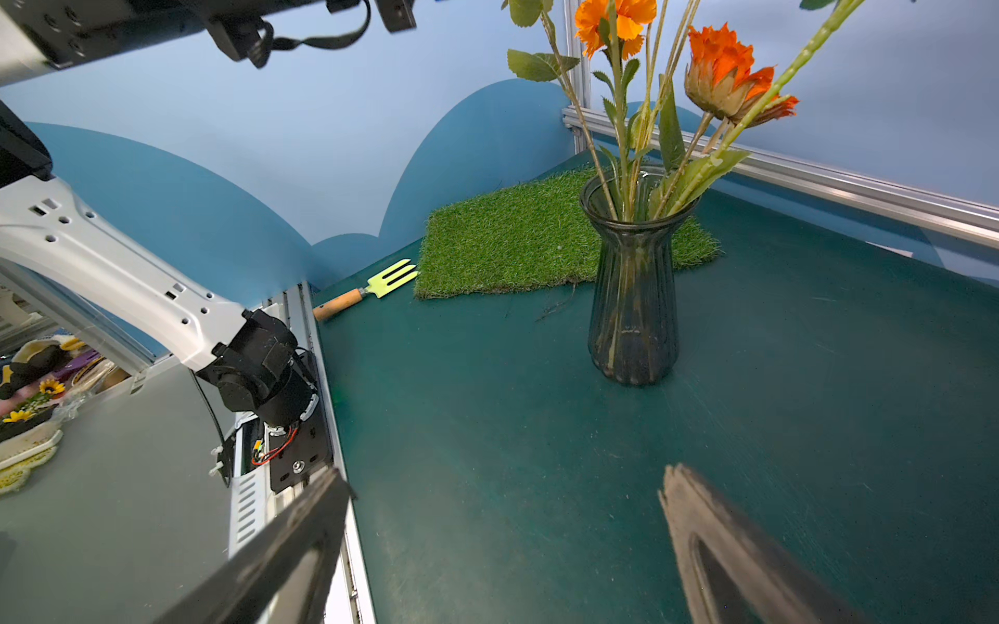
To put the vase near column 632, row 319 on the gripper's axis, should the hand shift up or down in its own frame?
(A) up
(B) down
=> (B)
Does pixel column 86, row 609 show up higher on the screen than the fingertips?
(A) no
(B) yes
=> (A)
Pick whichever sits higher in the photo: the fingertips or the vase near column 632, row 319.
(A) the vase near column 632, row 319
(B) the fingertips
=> (A)
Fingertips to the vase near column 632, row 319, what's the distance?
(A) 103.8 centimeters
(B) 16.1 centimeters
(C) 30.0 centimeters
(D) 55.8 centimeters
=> (C)
